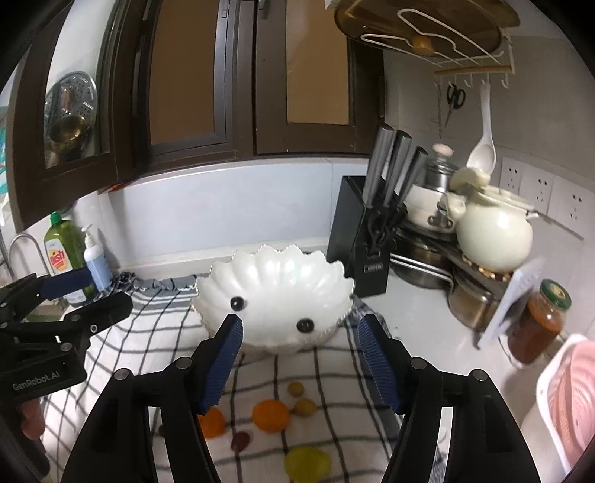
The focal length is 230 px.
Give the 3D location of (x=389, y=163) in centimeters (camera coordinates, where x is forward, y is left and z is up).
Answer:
(31.1, -13.5, 14.1)

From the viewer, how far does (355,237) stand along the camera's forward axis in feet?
1.31

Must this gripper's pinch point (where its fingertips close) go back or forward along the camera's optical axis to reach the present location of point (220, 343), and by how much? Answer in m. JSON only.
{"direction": "back", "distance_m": 0.039}

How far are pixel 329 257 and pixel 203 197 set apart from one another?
1.070 ft

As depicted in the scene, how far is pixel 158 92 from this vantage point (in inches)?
16.96

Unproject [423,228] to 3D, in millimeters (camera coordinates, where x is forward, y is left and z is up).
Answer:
(441, -262, 59)

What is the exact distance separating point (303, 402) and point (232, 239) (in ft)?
1.34

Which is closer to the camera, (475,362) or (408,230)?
(475,362)

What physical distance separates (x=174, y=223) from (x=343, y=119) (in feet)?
1.68

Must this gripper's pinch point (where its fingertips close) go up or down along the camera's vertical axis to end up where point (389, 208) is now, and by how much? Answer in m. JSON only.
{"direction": "up", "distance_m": 0.114}

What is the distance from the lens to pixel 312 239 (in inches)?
23.26

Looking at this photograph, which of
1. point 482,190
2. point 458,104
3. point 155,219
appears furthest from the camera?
point 155,219

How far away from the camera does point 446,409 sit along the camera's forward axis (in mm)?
223

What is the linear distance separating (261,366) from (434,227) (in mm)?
424

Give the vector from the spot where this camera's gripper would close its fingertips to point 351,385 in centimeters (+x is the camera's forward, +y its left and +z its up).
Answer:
(15.4, -7.1, -14.8)

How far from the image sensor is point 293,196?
20.74 inches

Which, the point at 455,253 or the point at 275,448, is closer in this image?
the point at 275,448

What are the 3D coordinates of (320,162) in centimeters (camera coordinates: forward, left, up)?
(50.8, -4.5, 21.9)

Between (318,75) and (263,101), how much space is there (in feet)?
0.56

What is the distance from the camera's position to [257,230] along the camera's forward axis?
0.55m

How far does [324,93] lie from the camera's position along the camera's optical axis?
1.622 feet

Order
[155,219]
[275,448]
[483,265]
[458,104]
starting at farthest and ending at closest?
[155,219] > [458,104] > [483,265] > [275,448]

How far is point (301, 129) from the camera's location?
20.24 inches

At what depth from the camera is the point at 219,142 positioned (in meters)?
0.55

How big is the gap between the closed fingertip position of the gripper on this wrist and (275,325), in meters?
0.28

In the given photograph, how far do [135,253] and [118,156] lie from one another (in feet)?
0.83

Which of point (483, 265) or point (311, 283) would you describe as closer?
point (483, 265)
